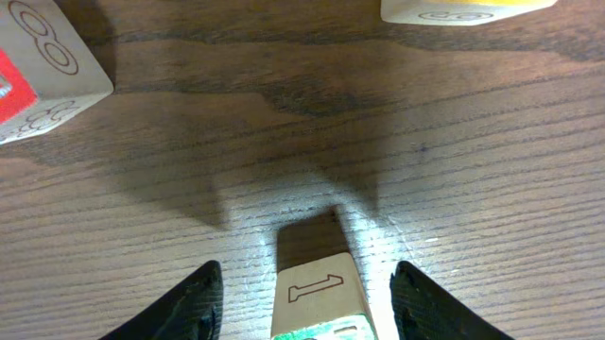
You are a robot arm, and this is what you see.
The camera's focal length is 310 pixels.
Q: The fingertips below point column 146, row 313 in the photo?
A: no
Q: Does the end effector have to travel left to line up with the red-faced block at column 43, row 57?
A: yes
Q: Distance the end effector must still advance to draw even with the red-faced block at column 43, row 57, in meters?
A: ~0.006 m
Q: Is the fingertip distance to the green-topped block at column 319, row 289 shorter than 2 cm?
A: yes
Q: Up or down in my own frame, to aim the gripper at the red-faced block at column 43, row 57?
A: up
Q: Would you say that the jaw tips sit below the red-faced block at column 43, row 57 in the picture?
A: yes
